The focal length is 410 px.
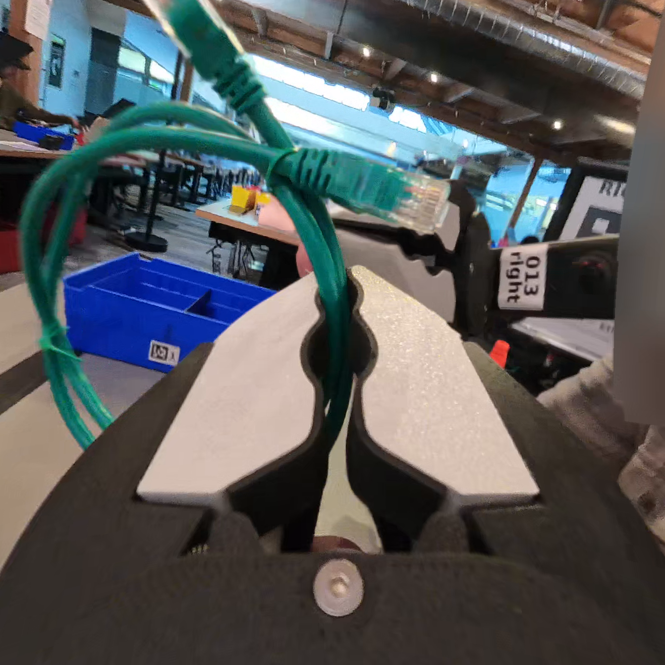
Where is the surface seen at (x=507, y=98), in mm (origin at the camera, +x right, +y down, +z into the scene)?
(1819, -2435, 3978)

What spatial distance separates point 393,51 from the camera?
3813 mm

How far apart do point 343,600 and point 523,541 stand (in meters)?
0.026

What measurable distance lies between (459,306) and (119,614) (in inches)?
8.03

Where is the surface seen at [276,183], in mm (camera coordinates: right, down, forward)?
(-14, -39, 102)

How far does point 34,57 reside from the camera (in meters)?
3.541

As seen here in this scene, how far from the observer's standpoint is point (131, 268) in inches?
27.77

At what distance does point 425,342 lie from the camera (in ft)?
0.307

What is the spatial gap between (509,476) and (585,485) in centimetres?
1.1

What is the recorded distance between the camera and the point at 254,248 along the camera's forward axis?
4.569m

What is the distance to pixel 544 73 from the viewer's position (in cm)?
386.1

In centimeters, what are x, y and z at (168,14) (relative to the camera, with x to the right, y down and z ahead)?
(-3.7, -7.2, 8.7)

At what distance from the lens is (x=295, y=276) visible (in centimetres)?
216.0

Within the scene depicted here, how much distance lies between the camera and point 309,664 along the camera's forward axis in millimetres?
46

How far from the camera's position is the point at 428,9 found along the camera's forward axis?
3.230 m
